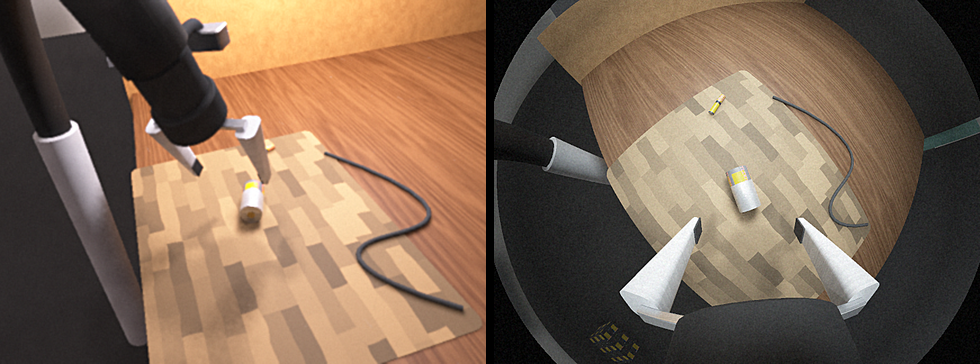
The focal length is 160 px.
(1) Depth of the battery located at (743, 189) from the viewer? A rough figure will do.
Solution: approx. 8 in
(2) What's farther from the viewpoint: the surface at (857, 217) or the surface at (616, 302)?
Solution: the surface at (616, 302)
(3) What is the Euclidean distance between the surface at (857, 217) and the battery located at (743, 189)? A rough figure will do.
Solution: approx. 10 in
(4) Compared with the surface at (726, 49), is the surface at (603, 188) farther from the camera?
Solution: yes
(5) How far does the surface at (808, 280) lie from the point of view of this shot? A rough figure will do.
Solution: approx. 9 in
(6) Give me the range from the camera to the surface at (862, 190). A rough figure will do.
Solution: approx. 11 in
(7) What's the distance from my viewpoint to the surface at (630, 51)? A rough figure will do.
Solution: approx. 10 in
